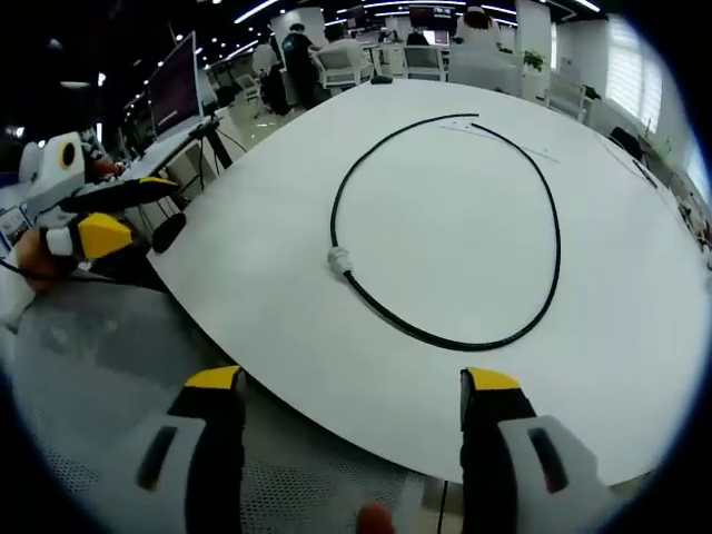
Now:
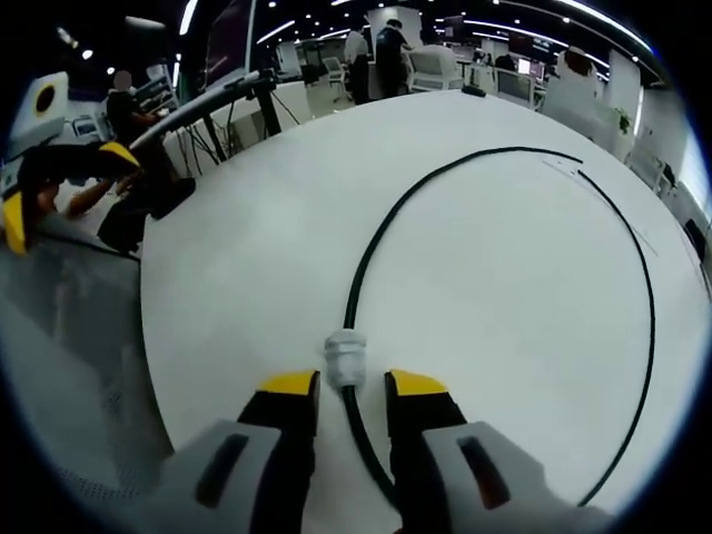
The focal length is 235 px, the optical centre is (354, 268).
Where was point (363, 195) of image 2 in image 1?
[319, 187]
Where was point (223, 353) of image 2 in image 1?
[268, 297]
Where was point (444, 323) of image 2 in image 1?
[387, 235]
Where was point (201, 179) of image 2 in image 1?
[187, 213]
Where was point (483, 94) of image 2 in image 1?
[390, 80]
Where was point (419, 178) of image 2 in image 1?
[350, 167]
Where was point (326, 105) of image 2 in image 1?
[248, 122]
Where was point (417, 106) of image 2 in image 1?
[338, 107]
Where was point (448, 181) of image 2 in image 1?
[371, 163]
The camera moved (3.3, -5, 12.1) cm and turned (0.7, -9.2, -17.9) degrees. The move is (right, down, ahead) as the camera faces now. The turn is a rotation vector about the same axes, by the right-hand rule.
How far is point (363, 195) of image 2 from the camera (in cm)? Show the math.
Same point in image 1: (319, 187)
Lens distortion: small
Without the rotation = (319, 187) rotated by (-0.7, 9.2, 17.9) degrees = (382, 189)
Parallax in x = 382 - 363 = 19 px
Pixels from centre = 382 - 354 = 28 px
Depth = (focal length * move right - pixels from centre * move ahead) / parallax = (235 * 3.3 - 28 * 12.1) / 19 = (775.5 - 338.8) / 19 = 436.7 / 19 = 23.0 cm
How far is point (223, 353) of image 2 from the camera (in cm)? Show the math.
Same point in image 1: (268, 297)
Lens distortion: too large to triangulate
Depth ~ 14.2 cm
